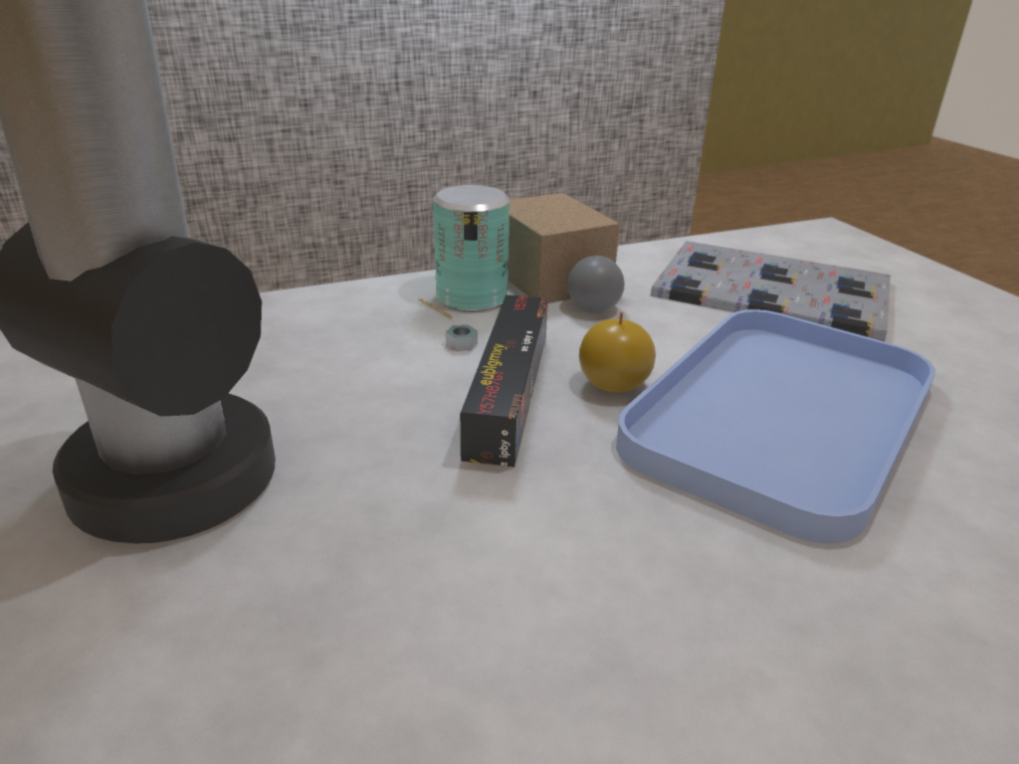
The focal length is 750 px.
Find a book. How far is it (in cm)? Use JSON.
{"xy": [777, 287], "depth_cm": 80.2}
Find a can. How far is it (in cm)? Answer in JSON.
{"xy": [471, 247], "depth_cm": 72.0}
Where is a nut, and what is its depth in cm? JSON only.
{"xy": [461, 337], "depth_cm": 68.2}
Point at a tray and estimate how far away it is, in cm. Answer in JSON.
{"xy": [780, 422], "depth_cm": 59.3}
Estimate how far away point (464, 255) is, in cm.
72.5
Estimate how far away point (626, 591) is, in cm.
44.0
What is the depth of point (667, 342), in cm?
71.2
